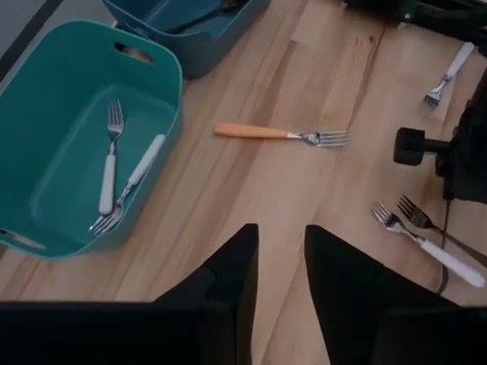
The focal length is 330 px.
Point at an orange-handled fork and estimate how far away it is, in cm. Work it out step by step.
Position in the image: (334, 138)
Edge pixels: (214, 130), (348, 140)
Apparent span = √((348 - 214)² + (140 - 130)²) = 134 px
True span ≈ 20.5 cm
Distance = focal length × true span / apparent span = 330 × 20.5 / 134 = 50.5 cm
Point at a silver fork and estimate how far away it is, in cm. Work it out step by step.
Position in the image: (387, 217)
Edge pixels: (371, 207), (482, 286)
Apparent span = √((482 - 371)² + (286 - 207)²) = 136 px
True span ≈ 18.1 cm
Distance = focal length × true span / apparent span = 330 × 18.1 / 136 = 43.9 cm
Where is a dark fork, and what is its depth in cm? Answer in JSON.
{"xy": [409, 208], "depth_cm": 47.2}
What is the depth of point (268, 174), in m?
0.48
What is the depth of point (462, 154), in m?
0.35
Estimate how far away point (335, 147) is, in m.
0.50
